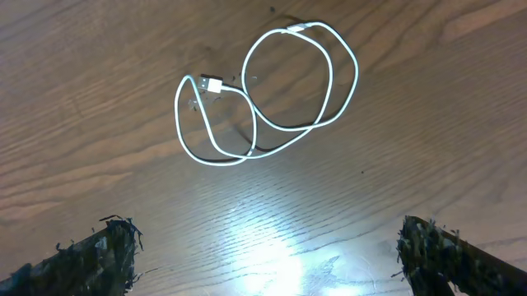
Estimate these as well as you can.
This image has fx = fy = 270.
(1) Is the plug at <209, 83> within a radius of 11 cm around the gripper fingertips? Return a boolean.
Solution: false
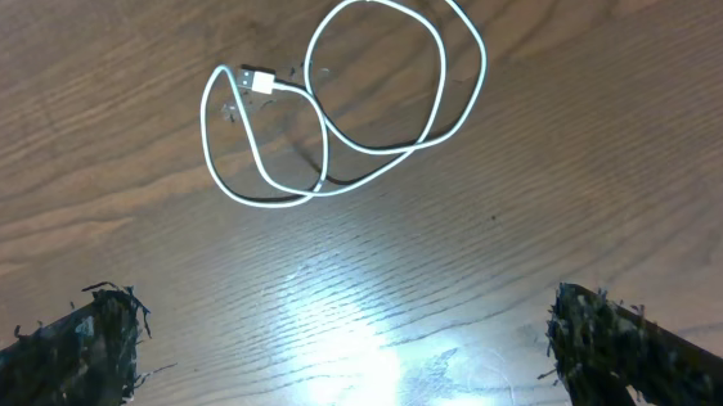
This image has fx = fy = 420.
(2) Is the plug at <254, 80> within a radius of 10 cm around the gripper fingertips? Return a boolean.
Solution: false
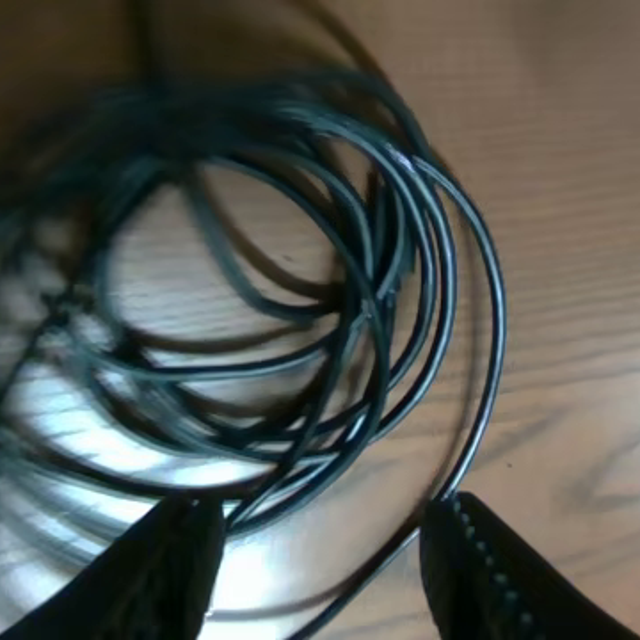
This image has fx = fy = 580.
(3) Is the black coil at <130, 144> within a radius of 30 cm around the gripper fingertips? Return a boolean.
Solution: true
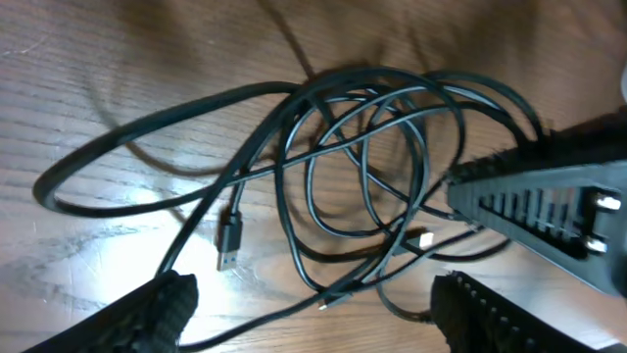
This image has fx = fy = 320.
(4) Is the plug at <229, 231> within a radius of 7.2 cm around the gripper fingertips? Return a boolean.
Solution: false
